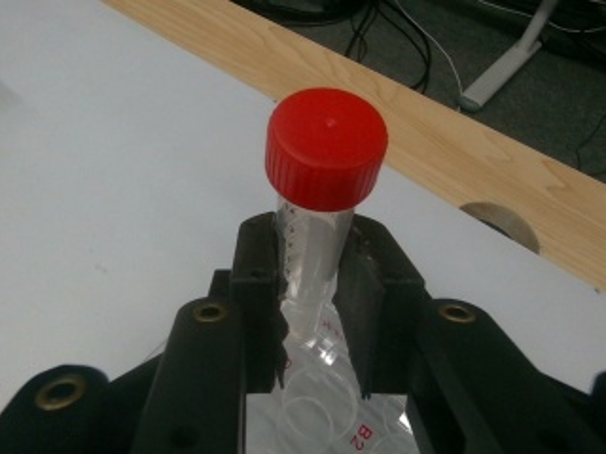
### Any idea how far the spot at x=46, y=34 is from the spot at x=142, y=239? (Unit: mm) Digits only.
207

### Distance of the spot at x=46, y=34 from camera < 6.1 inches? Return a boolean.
False

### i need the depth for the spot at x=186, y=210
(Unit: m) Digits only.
0.212

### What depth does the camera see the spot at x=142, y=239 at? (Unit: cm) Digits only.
20.1

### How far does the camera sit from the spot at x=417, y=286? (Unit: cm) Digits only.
7.6

